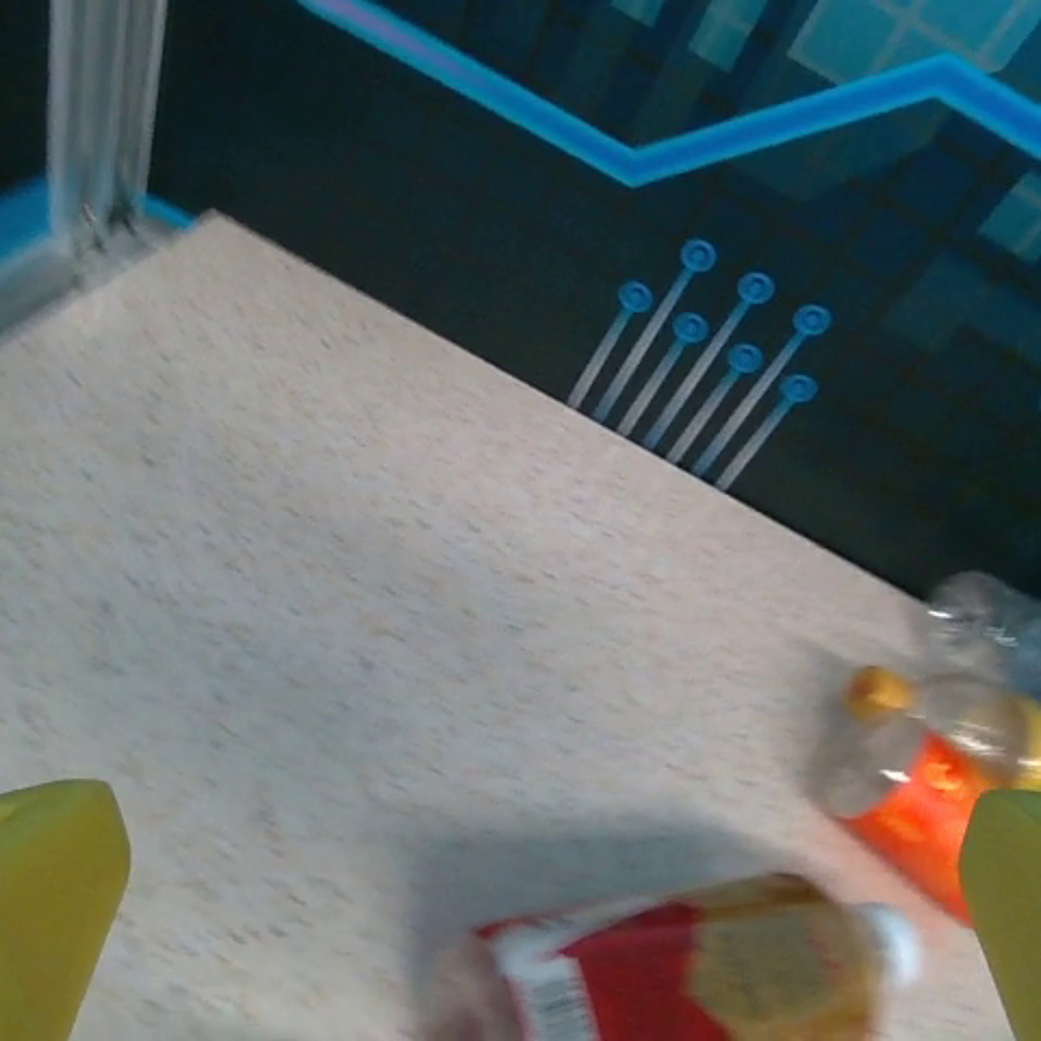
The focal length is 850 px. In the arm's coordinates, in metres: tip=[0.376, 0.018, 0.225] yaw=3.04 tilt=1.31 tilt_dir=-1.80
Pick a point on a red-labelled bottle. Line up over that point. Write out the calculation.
Red-labelled bottle: pixel (682, 964)
Spot straight below the gripper: below the picture
Error right in the picture ≈ 0.116 m
Error up in the picture ≈ 0.048 m
Picture right, in the arm's axes = (cos(yaw), sin(yaw)) = (cos(3.04), sin(3.04)) = (-0.995, 0.101)
Picture up, in the arm's axes = (-sin(yaw), cos(yaw)) = (-0.101, -0.995)
Move = error right × picture right + error up × picture up = 0.116 × (-0.995, 0.101) + 0.048 × (-0.101, -0.995) = (-0.120, -0.036) m
Target = tip + move = (0.376, 0.018) + (-0.120, -0.036) = (0.256, -0.018) m
Length of the move = √((-0.120)² + (-0.036)²) = 0.125 m
Lined up to begin with (within 0.02 m)? 0.125 ≥ 0.02, so no
